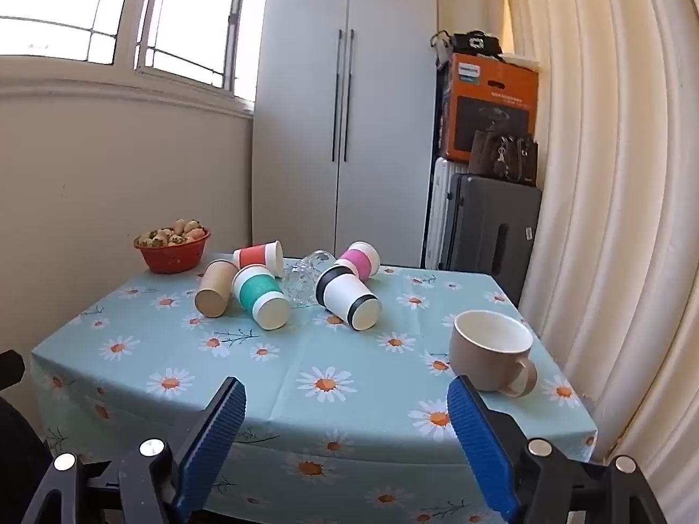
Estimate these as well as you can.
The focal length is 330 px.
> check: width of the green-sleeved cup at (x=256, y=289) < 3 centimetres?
No
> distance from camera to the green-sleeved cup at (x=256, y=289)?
46.6 centimetres
